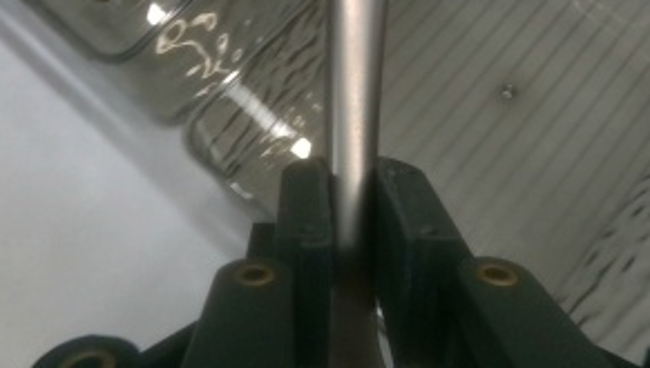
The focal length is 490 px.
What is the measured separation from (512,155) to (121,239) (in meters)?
0.19

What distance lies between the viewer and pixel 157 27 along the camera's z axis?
157mm

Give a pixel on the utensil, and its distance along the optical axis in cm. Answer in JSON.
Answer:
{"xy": [358, 63], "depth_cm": 8.4}

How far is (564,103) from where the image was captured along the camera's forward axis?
24.3cm

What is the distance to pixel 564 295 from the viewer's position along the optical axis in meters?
0.22

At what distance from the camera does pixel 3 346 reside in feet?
0.68

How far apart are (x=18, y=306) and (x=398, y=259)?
20.3 centimetres

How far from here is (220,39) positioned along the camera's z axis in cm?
19.7

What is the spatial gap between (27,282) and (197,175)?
0.09m

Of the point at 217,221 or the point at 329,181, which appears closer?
the point at 329,181

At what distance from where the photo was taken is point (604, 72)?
0.25 metres

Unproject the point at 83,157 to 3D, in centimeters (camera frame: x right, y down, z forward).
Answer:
(-11.4, -1.3, 22.4)

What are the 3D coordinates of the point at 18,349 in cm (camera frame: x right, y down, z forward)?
(-13.2, 7.2, 20.7)

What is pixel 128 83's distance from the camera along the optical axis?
231 mm

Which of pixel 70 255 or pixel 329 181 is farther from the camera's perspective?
pixel 70 255

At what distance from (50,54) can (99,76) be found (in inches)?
1.11

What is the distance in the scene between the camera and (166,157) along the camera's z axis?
22.6 centimetres

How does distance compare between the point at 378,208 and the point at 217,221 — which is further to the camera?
the point at 217,221
